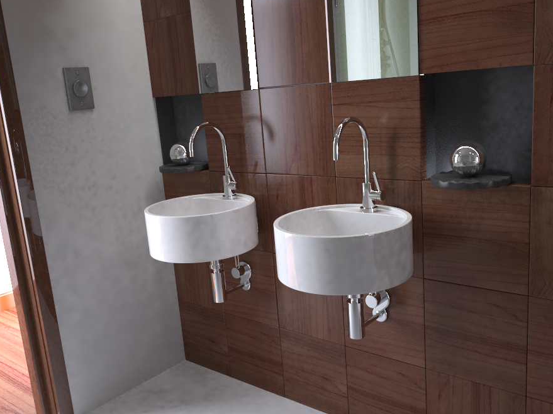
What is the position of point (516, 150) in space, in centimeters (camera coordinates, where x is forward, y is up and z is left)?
(164, 17, -70)

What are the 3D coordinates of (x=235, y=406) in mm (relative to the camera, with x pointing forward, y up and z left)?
(2293, -827, 169)

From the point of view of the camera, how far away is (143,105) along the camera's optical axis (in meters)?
2.43

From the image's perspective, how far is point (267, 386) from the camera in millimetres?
2385

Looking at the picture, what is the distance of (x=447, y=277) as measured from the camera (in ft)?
5.71

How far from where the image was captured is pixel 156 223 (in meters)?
1.95

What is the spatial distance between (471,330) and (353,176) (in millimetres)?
613

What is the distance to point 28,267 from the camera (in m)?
2.11

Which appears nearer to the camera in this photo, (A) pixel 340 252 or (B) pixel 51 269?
(A) pixel 340 252

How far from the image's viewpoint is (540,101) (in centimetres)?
147

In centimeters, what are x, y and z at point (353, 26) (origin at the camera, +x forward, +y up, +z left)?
(176, 57, -24)

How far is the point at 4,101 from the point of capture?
197cm

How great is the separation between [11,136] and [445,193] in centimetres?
151

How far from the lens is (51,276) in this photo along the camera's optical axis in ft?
7.08

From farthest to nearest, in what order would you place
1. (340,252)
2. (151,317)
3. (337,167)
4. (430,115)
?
(151,317) > (337,167) > (430,115) > (340,252)

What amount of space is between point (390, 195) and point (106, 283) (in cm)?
127

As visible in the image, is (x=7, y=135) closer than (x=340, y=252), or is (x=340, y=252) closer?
(x=340, y=252)

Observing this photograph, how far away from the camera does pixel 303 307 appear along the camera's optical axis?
7.07 ft

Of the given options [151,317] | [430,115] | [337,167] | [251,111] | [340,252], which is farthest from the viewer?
[151,317]

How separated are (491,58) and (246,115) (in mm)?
923

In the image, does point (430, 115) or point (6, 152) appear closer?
point (430, 115)

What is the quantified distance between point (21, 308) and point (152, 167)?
80 centimetres

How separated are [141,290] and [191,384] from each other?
48 cm
